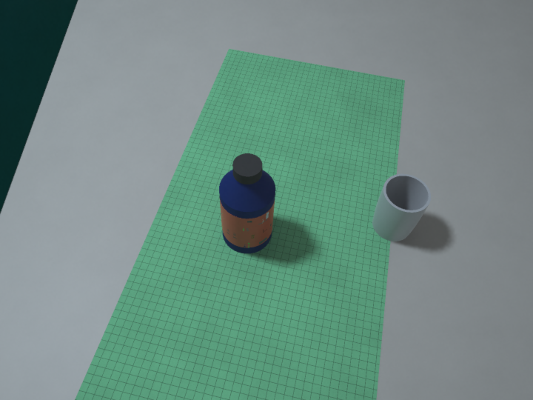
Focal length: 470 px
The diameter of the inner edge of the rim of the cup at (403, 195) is 48 mm.
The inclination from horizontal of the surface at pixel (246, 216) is 90°.
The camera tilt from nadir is 35°.
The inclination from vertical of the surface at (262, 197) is 34°.
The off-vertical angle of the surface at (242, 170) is 89°.
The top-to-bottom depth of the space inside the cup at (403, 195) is 62 mm.
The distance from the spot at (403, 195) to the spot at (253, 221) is 199 mm.
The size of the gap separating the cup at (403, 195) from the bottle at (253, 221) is 125 mm.
